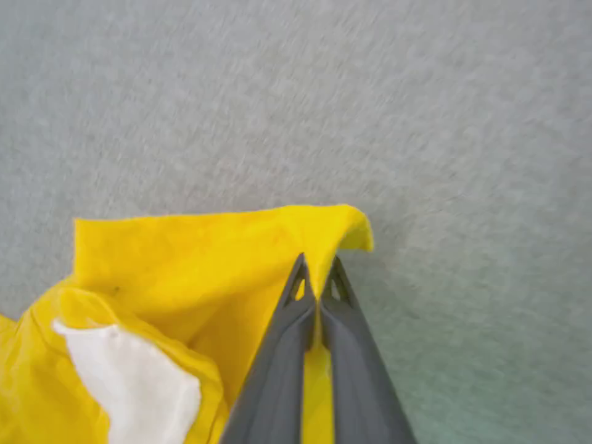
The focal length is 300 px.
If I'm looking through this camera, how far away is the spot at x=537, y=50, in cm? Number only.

10.3

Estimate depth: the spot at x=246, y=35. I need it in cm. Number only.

13.4

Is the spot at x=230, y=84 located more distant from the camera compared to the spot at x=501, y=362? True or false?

True.

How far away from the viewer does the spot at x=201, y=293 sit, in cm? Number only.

11.3

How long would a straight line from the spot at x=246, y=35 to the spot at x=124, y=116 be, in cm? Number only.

6.7

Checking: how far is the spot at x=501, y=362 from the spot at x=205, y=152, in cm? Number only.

13.2

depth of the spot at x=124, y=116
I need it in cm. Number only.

14.4

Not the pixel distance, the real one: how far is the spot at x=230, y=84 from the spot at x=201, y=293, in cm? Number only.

8.7

